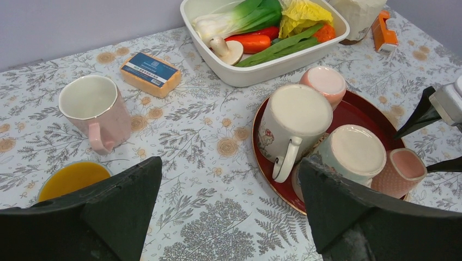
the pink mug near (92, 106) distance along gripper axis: 19.0 cm
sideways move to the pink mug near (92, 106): Left 22.2 cm
